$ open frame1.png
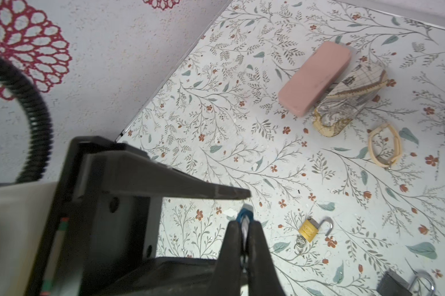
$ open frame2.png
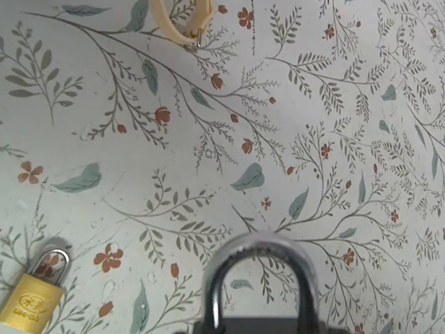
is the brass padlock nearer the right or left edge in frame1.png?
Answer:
right
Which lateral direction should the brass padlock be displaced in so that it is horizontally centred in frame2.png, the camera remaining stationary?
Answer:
right
